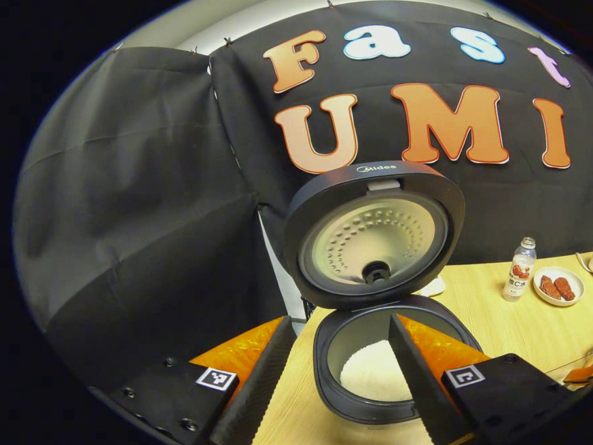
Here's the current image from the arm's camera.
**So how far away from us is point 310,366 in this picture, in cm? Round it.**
38 cm.

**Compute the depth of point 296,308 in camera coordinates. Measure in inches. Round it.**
50 in.

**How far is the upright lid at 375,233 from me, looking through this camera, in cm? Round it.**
25 cm.

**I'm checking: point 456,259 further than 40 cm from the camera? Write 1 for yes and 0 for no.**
1

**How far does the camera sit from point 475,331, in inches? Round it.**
11 in.

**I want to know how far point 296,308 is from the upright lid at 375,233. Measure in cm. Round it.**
118 cm.

